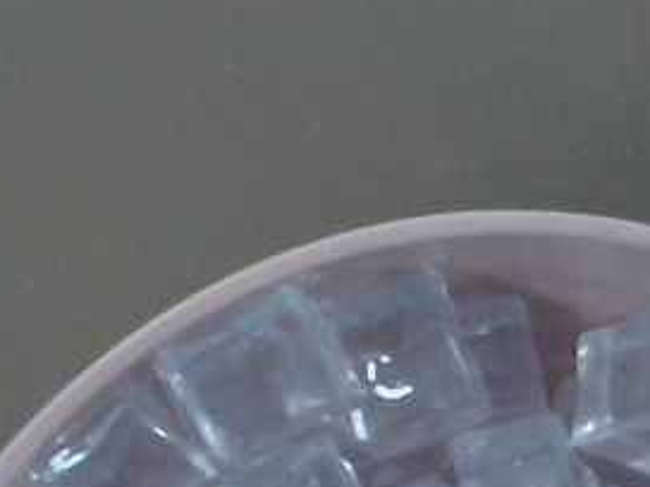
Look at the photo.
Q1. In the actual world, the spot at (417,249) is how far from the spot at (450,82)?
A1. Somewhere around 110 mm.

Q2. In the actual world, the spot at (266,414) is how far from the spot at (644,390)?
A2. Somewhere around 64 mm.

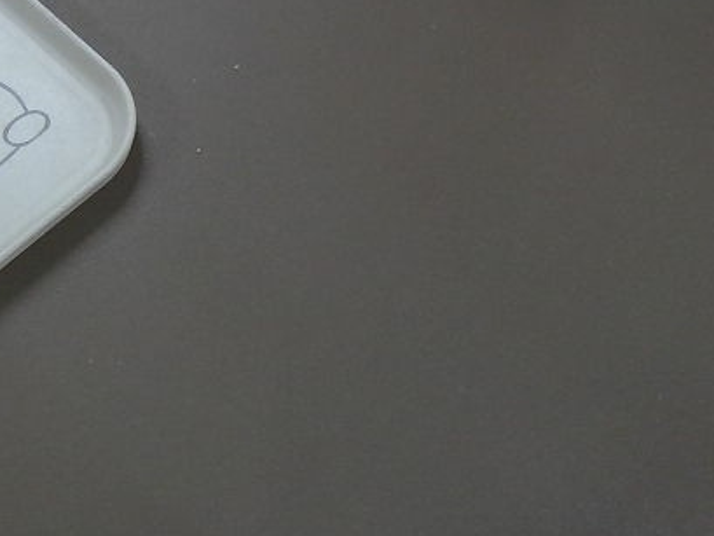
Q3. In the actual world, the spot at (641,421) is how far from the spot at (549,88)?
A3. Somewhere around 141 mm.

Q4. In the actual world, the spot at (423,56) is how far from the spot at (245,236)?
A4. Somewhere around 114 mm.

